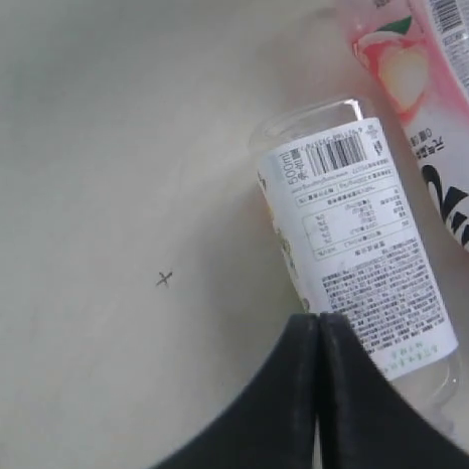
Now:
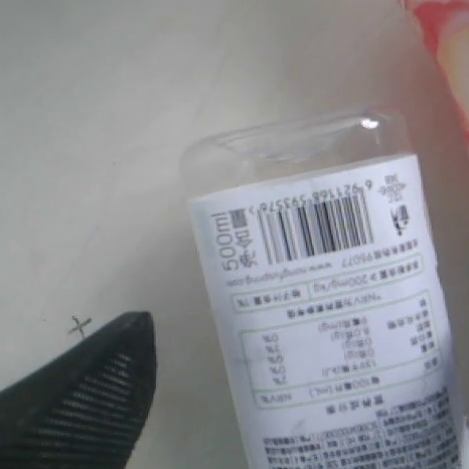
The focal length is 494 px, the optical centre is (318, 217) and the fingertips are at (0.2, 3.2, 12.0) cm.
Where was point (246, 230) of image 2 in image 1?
[300, 159]
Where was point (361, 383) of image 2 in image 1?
[371, 236]
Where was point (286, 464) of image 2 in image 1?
[337, 289]
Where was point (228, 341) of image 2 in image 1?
[294, 227]
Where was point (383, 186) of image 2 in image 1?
[367, 130]
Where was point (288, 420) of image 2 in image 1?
[335, 263]
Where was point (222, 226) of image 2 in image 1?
[286, 160]
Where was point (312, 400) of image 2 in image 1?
[346, 248]
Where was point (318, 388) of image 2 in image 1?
[349, 242]
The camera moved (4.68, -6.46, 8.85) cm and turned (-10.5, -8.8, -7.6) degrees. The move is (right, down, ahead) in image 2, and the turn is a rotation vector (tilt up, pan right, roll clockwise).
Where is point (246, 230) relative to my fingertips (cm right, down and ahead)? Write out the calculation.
Match in image 1: (300, 159)
Lens distortion: small
With the camera's turn undone = (300, 159) rotated by (10.5, 8.8, 7.6) degrees = (391, 67)
Parallax in y = 67 - 230 = -163 px
Pixels from centre = 67 - 217 = -150 px
Depth = (focal length × move down - pixels from centre × move ahead) / parallax = (494 × (-6.46) - (-150) × 8.85) / (-163) = (-3191.24 - (-1327.5)) / (-163) = -1863.74 / (-163) = 11.4 cm
Right of the camera = (x - centre x) × depth / focal length = (246 - 318) × 11.4 / 494 = -1.7 cm
Down from the camera = (y - centre y) × depth / focal length = (230 - 217) × 11.4 / 494 = 0.3 cm
Offset = (right, down, depth) - fingertips = (-1.7, 0.3, 11.4) - (0.2, 3.2, 12.0) = (-1.9, -2.9, -0.6) cm
Between the fingers? no
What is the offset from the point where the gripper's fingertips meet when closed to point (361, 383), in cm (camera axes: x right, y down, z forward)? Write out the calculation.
Match in image 1: (371, 236)
Lens distortion: small
With the camera's turn undone = (371, 236) rotated by (10.5, 8.8, 7.6) degrees = (453, 157)
Parallax in y = 157 - 383 = -226 px
Pixels from centre = 157 - 217 = -60 px
Depth = (focal length × move down - pixels from centre × move ahead) / parallax = (494 × (-6.46) - (-60) × 8.85) / (-226) = (-3191.24 - (-531)) / (-226) = -2660.24 / (-226) = 11.8 cm
Right of the camera = (x - centre x) × depth / focal length = (361 - 318) × 11.8 / 494 = 1.0 cm
Down from the camera = (y - centre y) × depth / focal length = (383 - 217) × 11.8 / 494 = 4.0 cm
Offset = (right, down, depth) - fingertips = (1.0, 4.0, 11.8) - (0.2, 3.2, 12.0) = (0.8, 0.8, -0.2) cm
Between the fingers? yes
